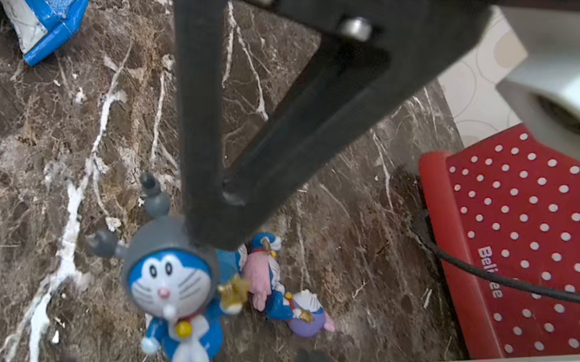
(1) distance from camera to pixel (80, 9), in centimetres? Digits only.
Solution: 25.3
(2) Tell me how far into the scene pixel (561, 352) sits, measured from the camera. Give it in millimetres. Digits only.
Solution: 390
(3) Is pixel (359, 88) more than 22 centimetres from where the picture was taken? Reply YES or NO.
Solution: NO
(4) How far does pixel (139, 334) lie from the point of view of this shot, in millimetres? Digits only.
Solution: 239
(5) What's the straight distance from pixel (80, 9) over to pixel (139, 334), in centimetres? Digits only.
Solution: 21.2
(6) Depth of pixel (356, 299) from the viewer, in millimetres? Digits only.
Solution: 380
